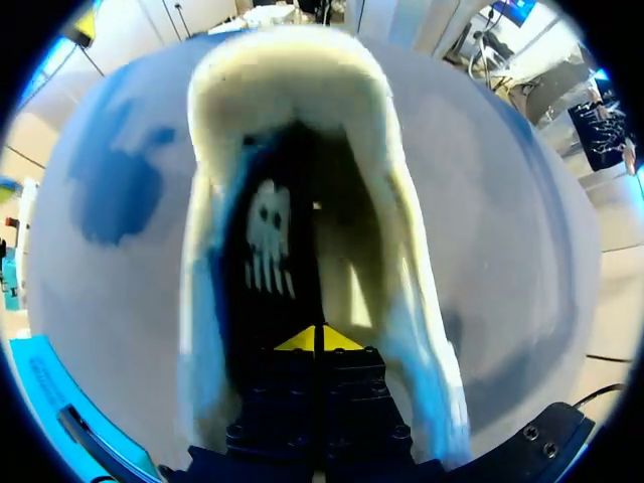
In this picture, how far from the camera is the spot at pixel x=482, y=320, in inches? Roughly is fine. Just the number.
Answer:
5
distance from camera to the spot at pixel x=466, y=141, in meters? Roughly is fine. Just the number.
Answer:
0.16
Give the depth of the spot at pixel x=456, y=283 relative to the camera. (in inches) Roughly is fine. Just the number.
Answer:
6
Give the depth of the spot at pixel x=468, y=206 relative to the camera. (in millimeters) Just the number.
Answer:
149
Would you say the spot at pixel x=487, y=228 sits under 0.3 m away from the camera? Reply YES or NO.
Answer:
YES
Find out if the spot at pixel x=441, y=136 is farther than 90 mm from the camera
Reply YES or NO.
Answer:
YES
